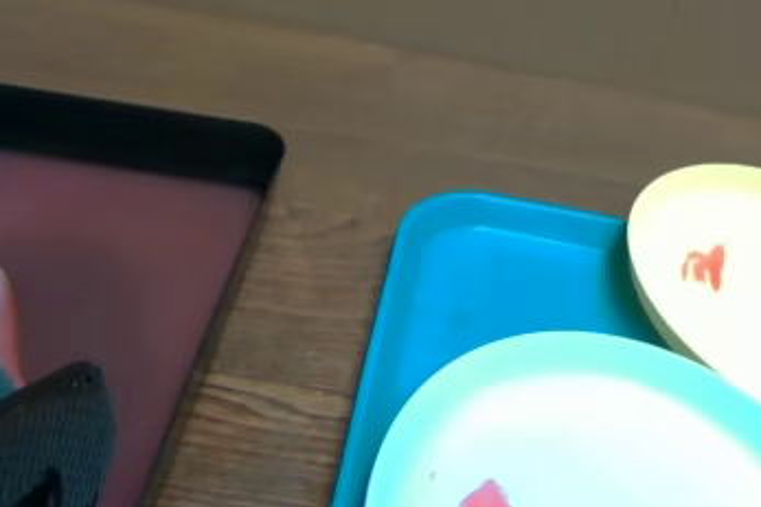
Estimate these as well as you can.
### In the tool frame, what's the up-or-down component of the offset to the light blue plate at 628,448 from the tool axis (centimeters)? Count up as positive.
-17

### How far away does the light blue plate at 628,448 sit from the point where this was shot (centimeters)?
29

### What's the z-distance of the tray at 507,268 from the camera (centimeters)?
38

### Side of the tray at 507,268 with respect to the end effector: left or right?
right

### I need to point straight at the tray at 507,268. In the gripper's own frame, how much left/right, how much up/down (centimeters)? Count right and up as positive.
[3, -15]

